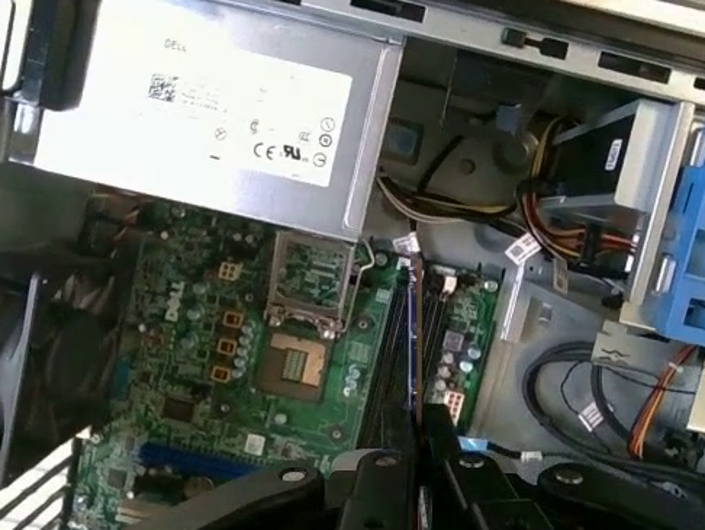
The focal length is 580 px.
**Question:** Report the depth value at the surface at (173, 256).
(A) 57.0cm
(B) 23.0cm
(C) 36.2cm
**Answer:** C

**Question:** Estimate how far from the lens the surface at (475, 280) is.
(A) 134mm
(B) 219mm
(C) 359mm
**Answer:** C

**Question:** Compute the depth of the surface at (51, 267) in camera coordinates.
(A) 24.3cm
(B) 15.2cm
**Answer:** A

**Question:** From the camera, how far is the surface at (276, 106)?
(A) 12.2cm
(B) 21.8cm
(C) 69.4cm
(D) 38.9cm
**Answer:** B

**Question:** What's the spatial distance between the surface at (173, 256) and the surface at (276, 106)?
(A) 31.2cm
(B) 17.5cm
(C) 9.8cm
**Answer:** B

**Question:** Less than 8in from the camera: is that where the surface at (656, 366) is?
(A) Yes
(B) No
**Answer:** B

